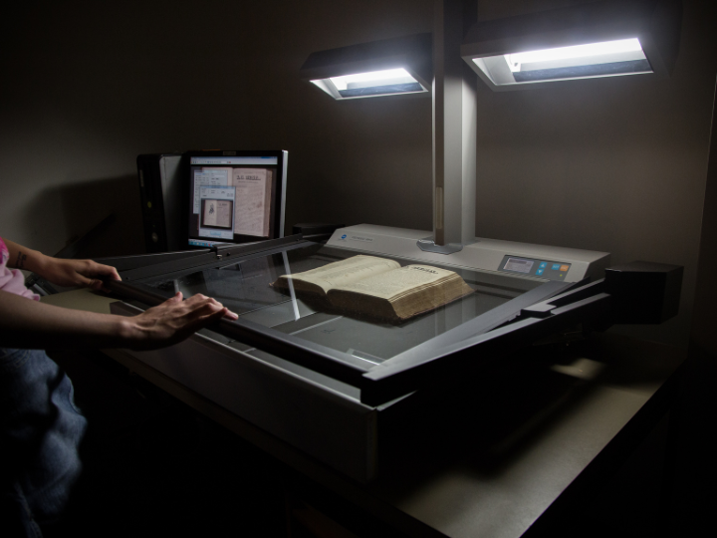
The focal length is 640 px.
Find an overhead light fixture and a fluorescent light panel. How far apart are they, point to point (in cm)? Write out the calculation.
Overhead light fixture: pixel (373, 68), depth ≈ 153.2 cm
Fluorescent light panel: pixel (567, 62), depth ≈ 139.3 cm
Offset across the image ≈ 41.9 cm
Depth offset = 153.2 − 139.3 = 13.9 cm
Straight-line distance = √(offset across the image² + depth offset²) = √(41.9² + 13.9²) = 44.1 cm
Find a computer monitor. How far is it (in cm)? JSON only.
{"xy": [236, 196], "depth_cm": 209.5}
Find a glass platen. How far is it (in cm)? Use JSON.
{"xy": [326, 318], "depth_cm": 119.0}
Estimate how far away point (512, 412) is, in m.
1.14
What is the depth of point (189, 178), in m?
2.21
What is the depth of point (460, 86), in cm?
152.4
